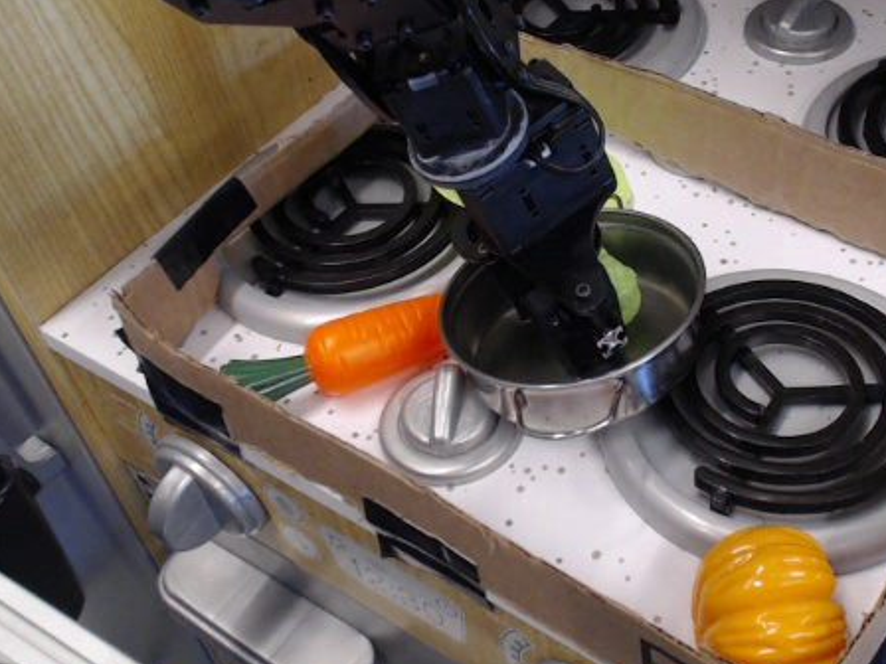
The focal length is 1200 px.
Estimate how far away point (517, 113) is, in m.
0.37
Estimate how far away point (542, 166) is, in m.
0.38
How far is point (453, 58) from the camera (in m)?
0.34
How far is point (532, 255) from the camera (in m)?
0.39
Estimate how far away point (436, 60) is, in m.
0.34
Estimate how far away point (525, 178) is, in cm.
37.5
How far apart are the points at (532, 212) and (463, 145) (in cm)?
3.8
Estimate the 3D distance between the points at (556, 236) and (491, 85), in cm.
6.2
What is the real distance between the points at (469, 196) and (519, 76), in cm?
4.0
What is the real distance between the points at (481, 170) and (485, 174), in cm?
0.2
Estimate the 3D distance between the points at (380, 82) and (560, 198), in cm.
7.5
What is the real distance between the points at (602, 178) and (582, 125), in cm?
2.5
